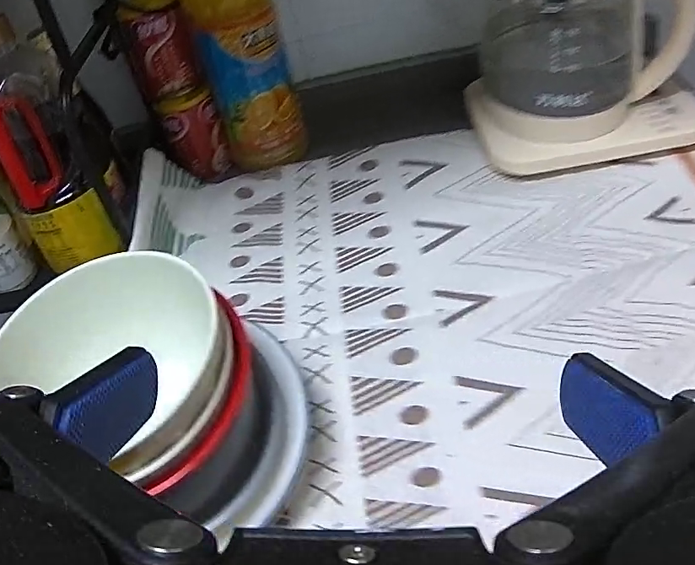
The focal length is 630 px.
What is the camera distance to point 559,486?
33.7 cm

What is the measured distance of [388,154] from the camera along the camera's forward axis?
0.59m

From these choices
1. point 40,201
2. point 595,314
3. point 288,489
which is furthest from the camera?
point 40,201

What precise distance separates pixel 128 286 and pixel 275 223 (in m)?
0.21

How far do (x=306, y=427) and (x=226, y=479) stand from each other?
0.197ft

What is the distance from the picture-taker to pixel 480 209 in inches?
20.15

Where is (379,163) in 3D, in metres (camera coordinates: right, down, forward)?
(0.030, -0.111, 0.578)

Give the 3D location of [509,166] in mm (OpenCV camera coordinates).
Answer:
(139, -98, 519)

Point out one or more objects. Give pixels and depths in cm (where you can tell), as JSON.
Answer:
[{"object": "green bowl", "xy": [103, 323], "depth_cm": 36.5}, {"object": "patterned cloth", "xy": [592, 255], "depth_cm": 44.9}, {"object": "glass kettle", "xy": [567, 53]}]

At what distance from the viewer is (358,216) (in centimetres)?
53.9

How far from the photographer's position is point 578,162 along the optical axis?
509 millimetres

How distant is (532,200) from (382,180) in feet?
0.45

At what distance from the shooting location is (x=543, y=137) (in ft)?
1.68

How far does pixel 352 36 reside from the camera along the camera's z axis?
2.017 ft

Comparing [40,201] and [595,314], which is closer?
[595,314]

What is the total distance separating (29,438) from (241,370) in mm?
242

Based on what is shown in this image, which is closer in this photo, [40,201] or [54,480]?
[54,480]

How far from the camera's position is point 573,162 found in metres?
0.51
